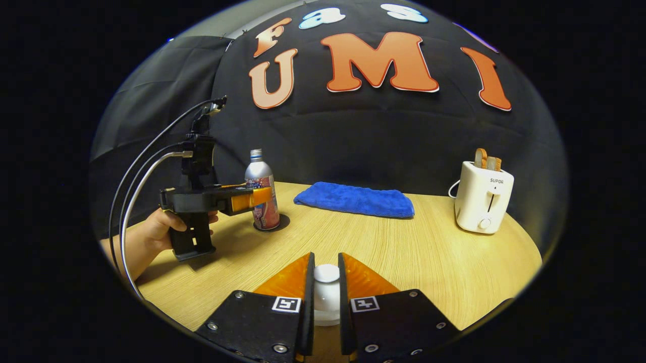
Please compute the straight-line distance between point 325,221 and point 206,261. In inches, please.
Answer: Looks like 12.1 in.
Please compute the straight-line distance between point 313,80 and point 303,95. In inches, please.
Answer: Looks like 3.1 in.
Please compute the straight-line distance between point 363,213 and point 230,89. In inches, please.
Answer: Looks like 39.4 in.
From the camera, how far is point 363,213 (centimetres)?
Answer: Estimated at 42.8 cm.
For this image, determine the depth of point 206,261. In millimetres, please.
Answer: Approximately 228 mm.
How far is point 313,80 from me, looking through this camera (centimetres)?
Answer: The depth is 49.0 cm.
